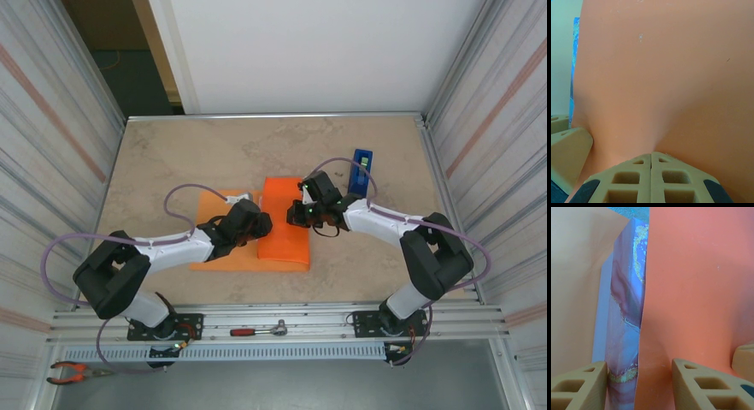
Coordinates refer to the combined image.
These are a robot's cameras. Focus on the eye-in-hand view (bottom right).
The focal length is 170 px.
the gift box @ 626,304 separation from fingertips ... 3.7 cm
